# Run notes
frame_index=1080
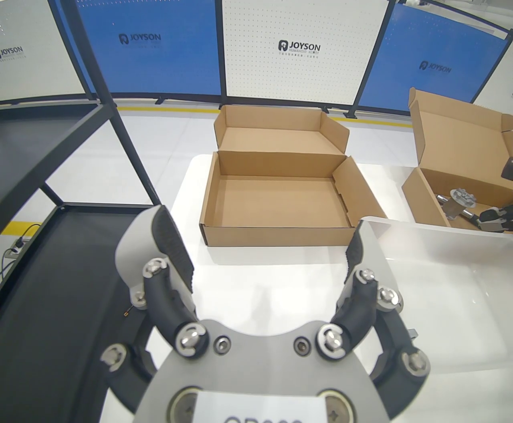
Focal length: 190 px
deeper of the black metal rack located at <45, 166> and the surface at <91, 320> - The surface at <91, 320>
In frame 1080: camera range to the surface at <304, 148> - 495mm
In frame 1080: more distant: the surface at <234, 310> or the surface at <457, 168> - The surface at <457, 168>
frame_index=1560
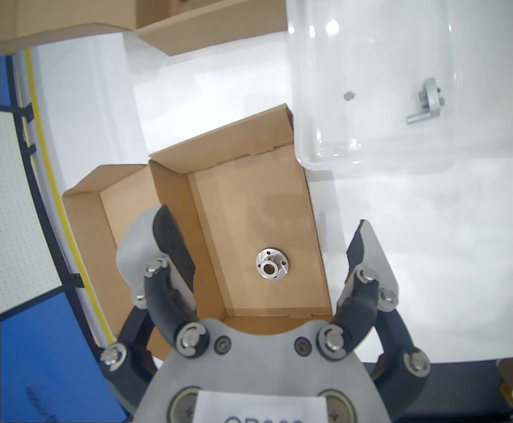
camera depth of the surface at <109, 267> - 369mm
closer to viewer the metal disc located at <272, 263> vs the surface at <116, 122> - The metal disc located at <272, 263>
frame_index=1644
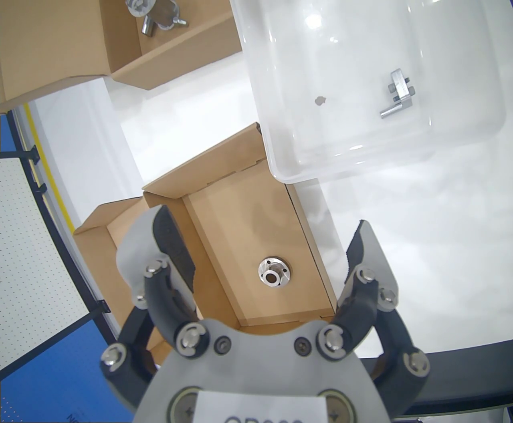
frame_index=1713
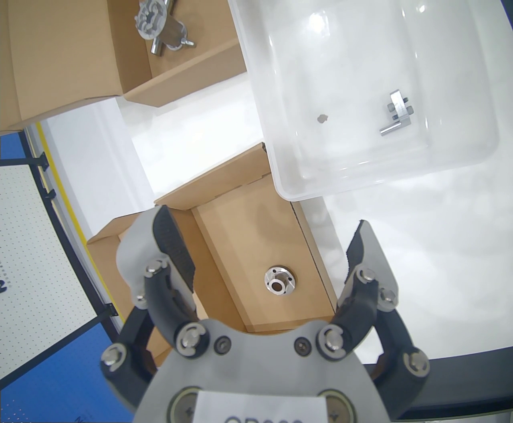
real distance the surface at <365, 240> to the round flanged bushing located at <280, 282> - 232mm
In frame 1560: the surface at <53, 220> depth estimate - 1164mm
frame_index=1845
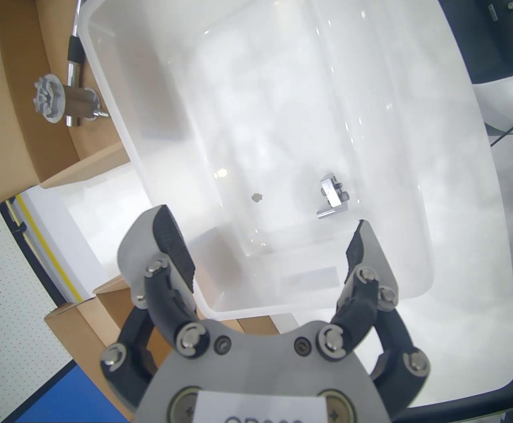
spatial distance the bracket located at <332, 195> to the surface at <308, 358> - 168mm
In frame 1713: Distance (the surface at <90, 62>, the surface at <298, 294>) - 505mm
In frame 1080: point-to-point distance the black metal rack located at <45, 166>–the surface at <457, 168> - 857mm
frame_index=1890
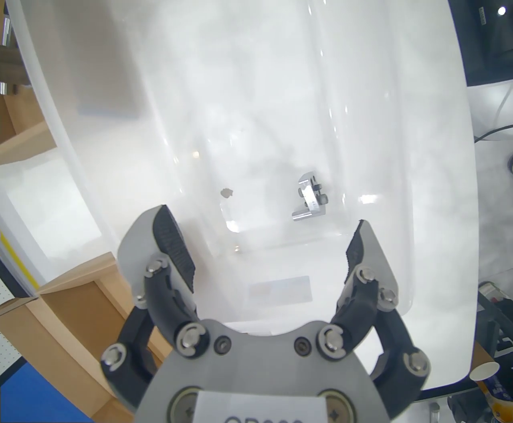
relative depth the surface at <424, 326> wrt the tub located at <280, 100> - 65mm
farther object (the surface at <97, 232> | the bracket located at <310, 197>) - The surface at <97, 232>
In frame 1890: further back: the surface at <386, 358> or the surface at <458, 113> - The surface at <458, 113>
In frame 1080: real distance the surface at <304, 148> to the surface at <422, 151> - 297mm
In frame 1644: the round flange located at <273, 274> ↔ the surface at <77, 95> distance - 1513mm
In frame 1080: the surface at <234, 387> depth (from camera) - 51mm
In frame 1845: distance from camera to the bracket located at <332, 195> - 198mm
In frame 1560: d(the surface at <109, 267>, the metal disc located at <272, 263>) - 329mm
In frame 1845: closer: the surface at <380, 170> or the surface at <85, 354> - The surface at <380, 170>
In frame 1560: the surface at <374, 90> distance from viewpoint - 230mm
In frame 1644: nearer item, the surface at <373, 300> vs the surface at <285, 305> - The surface at <373, 300>
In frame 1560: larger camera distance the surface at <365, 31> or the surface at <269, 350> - The surface at <365, 31>
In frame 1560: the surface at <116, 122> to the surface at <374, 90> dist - 1178mm
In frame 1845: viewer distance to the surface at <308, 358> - 55mm
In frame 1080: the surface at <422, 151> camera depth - 462mm
